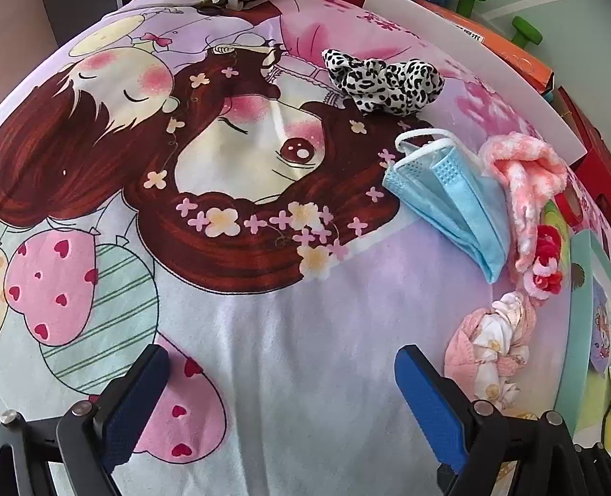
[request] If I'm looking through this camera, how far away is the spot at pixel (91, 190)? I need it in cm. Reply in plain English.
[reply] The estimated depth of the spot at pixel (91, 190) from the camera is 12.1 centimetres.
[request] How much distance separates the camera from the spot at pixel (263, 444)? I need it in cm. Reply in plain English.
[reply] The spot at pixel (263, 444) lies at roughly 10.3 centimetres from the camera.
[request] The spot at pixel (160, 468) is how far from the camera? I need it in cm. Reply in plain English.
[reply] The spot at pixel (160, 468) lies at roughly 8.8 centimetres from the camera.
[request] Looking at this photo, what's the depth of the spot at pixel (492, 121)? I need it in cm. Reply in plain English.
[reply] The spot at pixel (492, 121) is at a depth of 23.7 centimetres.
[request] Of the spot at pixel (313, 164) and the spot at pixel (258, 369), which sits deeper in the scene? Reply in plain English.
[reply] Seen from the camera, of the spot at pixel (313, 164) and the spot at pixel (258, 369) the further one is the spot at pixel (313, 164).
